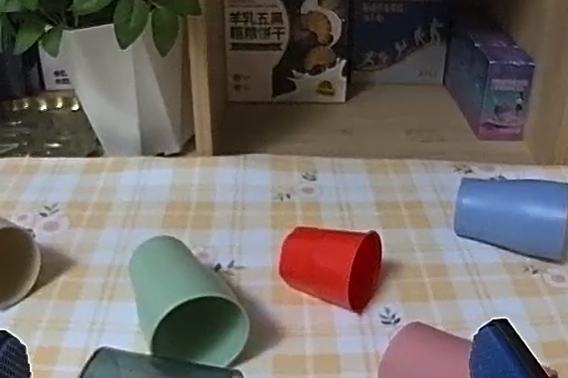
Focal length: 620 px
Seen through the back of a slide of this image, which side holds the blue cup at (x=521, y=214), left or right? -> left
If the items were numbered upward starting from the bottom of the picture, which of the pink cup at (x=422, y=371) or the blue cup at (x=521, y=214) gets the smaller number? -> the pink cup
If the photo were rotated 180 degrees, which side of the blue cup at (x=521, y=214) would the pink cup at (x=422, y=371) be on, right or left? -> right
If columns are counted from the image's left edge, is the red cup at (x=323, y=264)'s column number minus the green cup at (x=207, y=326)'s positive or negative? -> positive
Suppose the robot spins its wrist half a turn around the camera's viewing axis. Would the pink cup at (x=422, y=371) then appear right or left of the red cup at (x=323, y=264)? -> left
